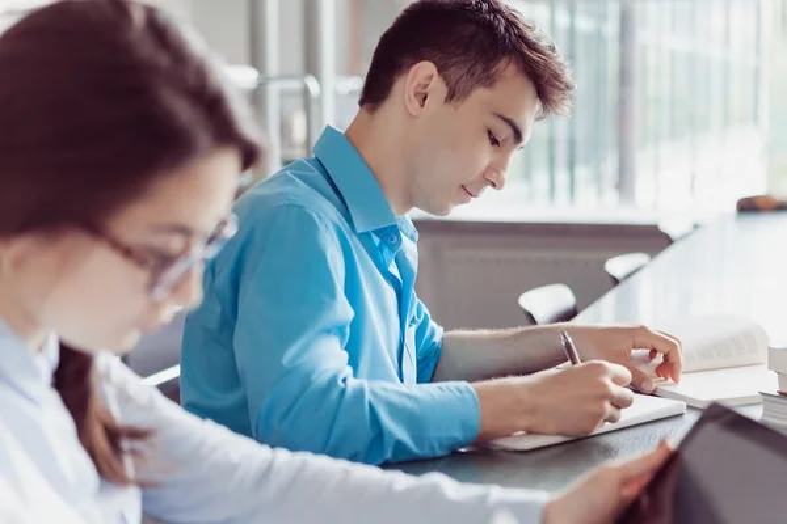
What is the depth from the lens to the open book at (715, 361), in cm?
164.8
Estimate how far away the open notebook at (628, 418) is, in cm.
134.9
